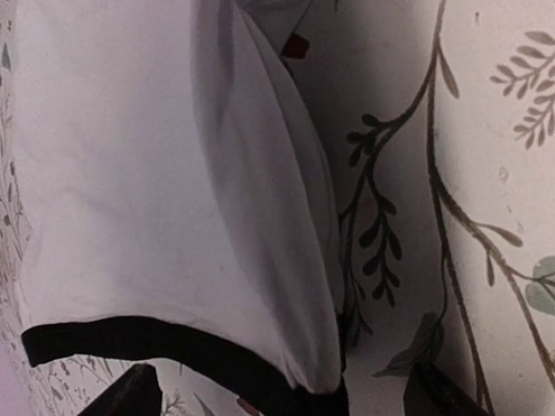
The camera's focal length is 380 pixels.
Prompt: Depth reading at pixel (491,33) in mm? Write numbers in words.
Response: Sixty-eight millimetres.

Prompt: I want to know how far pixel (128,302) is from the camera. Report lengths in mm. Write numbers in words.
Response: One hundred forty-two millimetres.

Prompt: what is distance of pixel (400,92) to the camera
Report lengths in mm. Write numbers in words.
Response: Eighty-four millimetres.

Prompt: How far is pixel (293,176) from where the picture was taken in mm? Write numbers in words.
Response: Eighty-seven millimetres.

